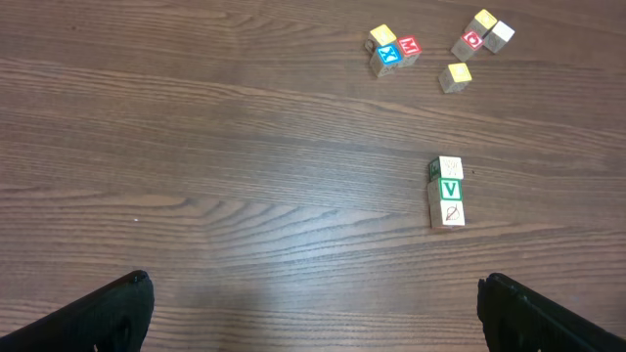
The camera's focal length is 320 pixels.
Operator: How far is the spot at pixel x=66, y=120 from where the picture was taken in m?
Robot: 0.381m.
Operator: I want to know how far the spot at pixel x=176, y=188 is from the camera. Measure in m.
Robot: 0.377m.
Operator: distance camera the spot at pixel x=231, y=284
Measure in m.
Robot: 0.355m.
